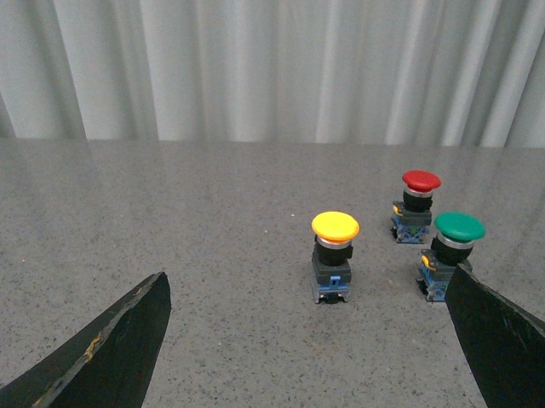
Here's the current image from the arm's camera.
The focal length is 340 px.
In the camera view, is neither 'the gripper is right of the green-capped button located at [461, 227]' nor 'the green-capped button located at [461, 227] is left of the gripper' false?
A. no B. yes
Answer: A
Is the green-capped button located at [461, 227] farther from the right or left edge of the photo?
A. right B. left
Answer: B
If a crop box centered on the yellow button located at [332, 225] were slid until it was centered on the red-capped button located at [422, 182], would it slide left or right?
A. left B. right
Answer: B
If you subtract the horizontal image position of the red-capped button located at [422, 182] from that of the yellow button located at [332, 225], measured from the left edge, is the result positive?
A. no B. yes
Answer: A
